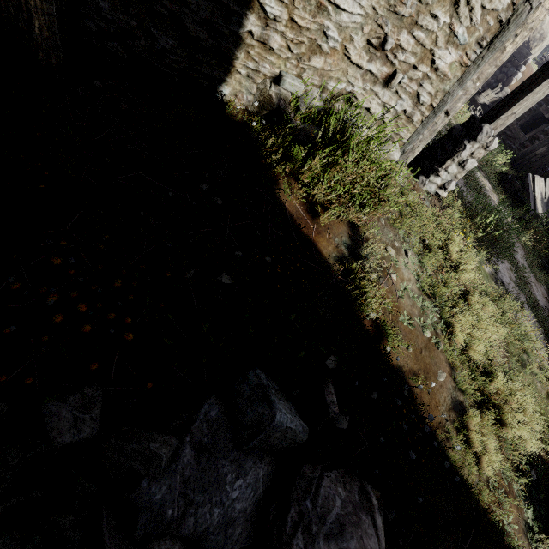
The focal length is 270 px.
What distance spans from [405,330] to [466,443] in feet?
4.30

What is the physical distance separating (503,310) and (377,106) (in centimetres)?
417

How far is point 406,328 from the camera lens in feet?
10.4

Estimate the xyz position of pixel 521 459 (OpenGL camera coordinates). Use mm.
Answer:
(2990, -2233, -3316)

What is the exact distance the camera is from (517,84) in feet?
45.1

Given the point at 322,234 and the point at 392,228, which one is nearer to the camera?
the point at 322,234

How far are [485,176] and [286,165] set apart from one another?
8635 millimetres

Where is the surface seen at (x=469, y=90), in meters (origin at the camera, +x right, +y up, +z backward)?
(2.74, 2.58, -3.86)

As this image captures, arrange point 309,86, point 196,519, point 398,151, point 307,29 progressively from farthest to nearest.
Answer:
1. point 398,151
2. point 309,86
3. point 307,29
4. point 196,519

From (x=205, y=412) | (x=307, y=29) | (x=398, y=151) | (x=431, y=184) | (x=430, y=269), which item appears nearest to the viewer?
(x=205, y=412)

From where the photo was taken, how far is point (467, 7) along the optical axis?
308 cm

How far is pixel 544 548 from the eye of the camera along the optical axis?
9.31ft

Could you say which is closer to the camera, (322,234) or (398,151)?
(322,234)

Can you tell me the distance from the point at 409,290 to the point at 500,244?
399cm

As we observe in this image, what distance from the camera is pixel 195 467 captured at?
1.48 metres

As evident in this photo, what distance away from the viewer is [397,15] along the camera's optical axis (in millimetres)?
2979

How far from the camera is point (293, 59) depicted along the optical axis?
3100 millimetres

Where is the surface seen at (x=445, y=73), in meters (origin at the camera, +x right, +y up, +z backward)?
(2.29, 2.69, -3.67)

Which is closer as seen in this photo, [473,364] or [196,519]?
[196,519]

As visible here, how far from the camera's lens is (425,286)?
371cm

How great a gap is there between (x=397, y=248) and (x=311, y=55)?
2580mm

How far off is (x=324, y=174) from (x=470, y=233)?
3908 millimetres

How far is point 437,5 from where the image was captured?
299cm
